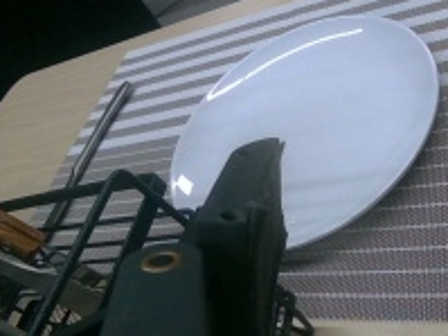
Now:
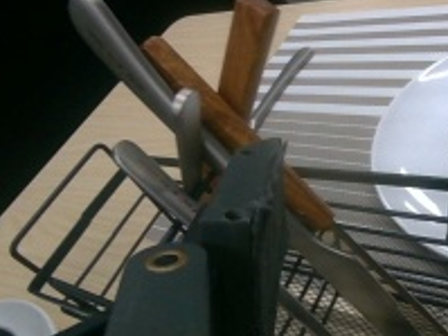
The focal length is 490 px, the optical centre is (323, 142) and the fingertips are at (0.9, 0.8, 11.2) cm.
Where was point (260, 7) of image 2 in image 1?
out of view
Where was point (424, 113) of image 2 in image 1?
[217, 123]
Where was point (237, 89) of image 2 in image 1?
out of view
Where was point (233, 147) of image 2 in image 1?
out of view
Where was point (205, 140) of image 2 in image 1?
out of view
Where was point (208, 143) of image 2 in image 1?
out of view
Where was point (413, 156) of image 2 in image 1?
[204, 167]
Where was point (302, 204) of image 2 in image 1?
[6, 235]
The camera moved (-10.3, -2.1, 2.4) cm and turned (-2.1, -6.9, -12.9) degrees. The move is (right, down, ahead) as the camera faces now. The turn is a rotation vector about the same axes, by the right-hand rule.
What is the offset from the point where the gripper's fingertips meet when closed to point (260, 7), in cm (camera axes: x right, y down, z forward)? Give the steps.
In image 1: out of view, so can't triangulate
Depth ~ 17.2 cm
Right of the camera = (x - centre x) * depth / focal length = (260 - 323) * 17.2 / 490 = -2.2 cm
Down from the camera = (y - centre y) * depth / focal length = (7 - 142) * 17.2 / 490 = -4.7 cm
From the fingertips = (right, down, depth) - fingertips = (-2.2, -4.7, 17.2) - (0.9, 0.8, 11.2) = (-3.1, -5.5, 6.0) cm
Between the fingers? no
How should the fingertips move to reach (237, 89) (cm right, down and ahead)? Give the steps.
In image 1: out of view, so can't triangulate
Depth ~ 18.9 cm
Right of the camera = (x - centre x) * depth / focal length = (237 - 323) * 18.9 / 490 = -3.3 cm
Down from the camera = (y - centre y) * depth / focal length = (89 - 142) * 18.9 / 490 = -2.0 cm
From the fingertips = (right, down, depth) - fingertips = (-3.3, -2.0, 18.9) - (0.9, 0.8, 11.2) = (-4.2, -2.8, 7.7) cm
Between the fingers? no
